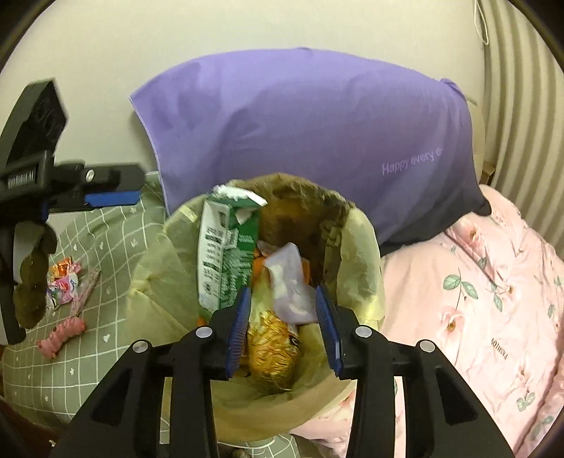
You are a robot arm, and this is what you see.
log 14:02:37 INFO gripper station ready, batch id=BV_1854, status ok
Question: Check which of the orange snack bag at (271, 345) and the spot at pixel (234, 121) is farther from the camera.
Answer: The spot at pixel (234, 121), by depth.

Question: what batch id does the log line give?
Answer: BV_1854

Question: Between the orange snack bag at (271, 345) and the purple pillow at (310, 141), what's the distance?
Answer: Somewhere around 12.4 inches.

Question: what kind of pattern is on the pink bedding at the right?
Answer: it has a floral print with green leaves.

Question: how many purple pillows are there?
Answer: just one

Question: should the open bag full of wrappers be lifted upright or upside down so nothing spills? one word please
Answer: upright

